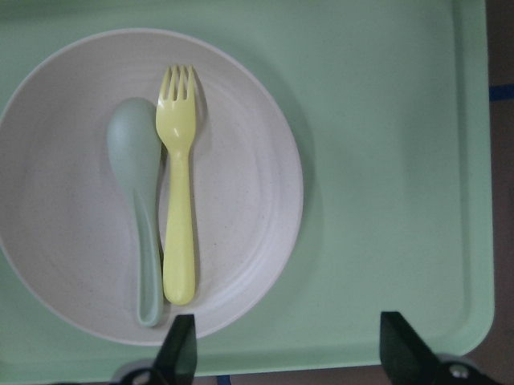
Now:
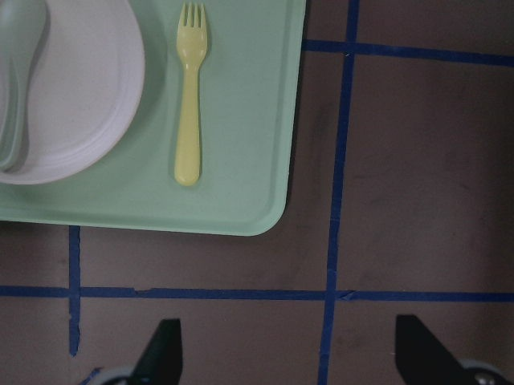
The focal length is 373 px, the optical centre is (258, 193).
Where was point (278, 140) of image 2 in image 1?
[471, 227]
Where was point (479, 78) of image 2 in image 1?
out of view
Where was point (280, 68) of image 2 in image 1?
[463, 133]
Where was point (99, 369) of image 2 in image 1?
out of view
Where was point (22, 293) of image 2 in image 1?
out of view
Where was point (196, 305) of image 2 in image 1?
out of view
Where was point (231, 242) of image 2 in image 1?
hidden
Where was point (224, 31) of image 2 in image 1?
[382, 100]
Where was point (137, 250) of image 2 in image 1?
out of view
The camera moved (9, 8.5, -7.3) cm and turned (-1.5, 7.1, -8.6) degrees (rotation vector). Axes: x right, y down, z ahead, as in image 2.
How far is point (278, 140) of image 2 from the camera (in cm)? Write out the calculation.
In image 1: (471, 227)
Lens distortion: small
Without the rotation = (471, 227) rotated by (1.5, -7.1, 8.6) degrees = (407, 242)
Disparity in x = 407 − 278 = 129 px
Pixels from centre = 407 − 258 = 149 px
Depth = (focal length × move right − pixels from centre × move ahead) ÷ disparity = (373 × 9 − 149 × (-7.3)) ÷ 129 = (3357 − (-1087.7)) ÷ 129 = 4444.7 ÷ 129 = 34.5 cm
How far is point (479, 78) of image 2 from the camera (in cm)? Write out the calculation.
In image 1: out of view, so can't triangulate
Estimated depth ≈ 35.6 cm
